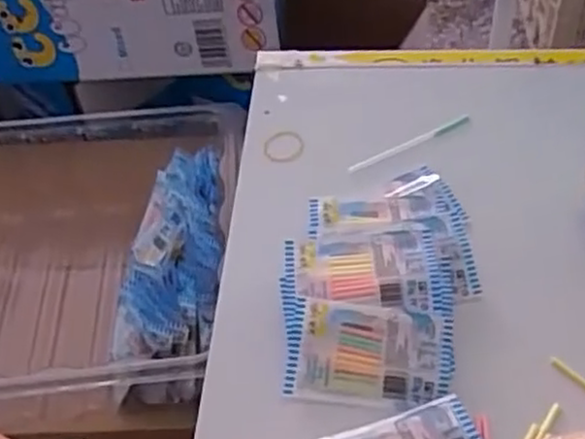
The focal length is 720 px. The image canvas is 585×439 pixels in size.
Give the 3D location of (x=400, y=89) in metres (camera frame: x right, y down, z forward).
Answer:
(0.100, -0.120, 0.658)

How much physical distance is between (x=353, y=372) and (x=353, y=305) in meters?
0.044

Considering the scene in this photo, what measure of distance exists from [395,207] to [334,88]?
0.173 metres

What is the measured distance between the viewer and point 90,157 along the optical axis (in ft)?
3.269

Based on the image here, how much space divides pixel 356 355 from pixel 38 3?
2.134ft

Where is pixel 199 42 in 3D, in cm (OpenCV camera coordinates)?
(-11.7, -22.8, 93.2)

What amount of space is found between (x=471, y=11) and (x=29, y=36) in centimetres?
127.3

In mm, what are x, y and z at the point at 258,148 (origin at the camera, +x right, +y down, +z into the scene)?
(-28, -62, 630)

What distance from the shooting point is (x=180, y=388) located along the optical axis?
69.6cm

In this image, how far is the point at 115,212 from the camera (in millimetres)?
939

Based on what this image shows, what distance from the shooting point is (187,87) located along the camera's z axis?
990 millimetres

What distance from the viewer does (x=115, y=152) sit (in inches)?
39.08

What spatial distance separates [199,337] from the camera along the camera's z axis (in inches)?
26.80

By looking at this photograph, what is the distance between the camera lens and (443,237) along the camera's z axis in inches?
20.23

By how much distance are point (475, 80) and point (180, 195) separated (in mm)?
353

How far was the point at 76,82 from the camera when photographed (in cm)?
98.2

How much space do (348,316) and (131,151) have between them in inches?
23.47

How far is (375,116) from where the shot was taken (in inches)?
25.12
